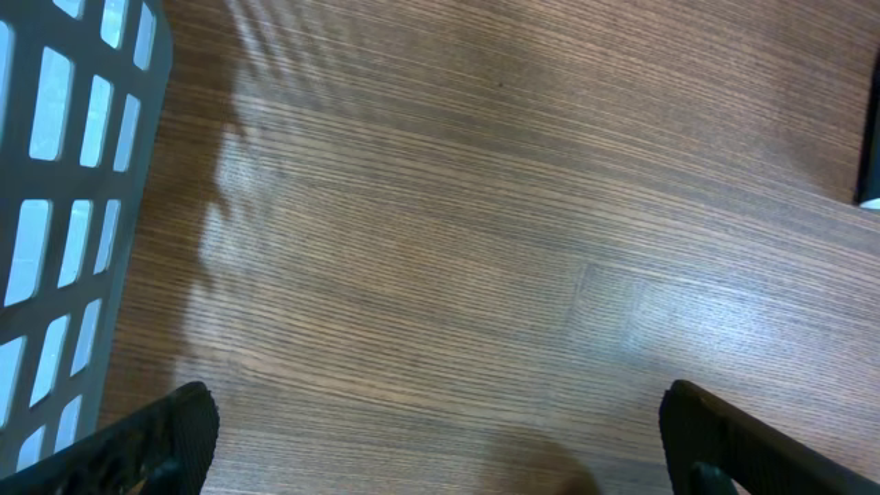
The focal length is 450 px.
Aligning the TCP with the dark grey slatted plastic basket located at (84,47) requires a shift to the left.
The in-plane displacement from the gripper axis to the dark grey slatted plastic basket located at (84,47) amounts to 0.109 m left and 0.068 m up.
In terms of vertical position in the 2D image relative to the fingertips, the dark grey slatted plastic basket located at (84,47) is further up.
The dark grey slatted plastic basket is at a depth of 0.135 m.
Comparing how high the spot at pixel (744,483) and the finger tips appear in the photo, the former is lower.
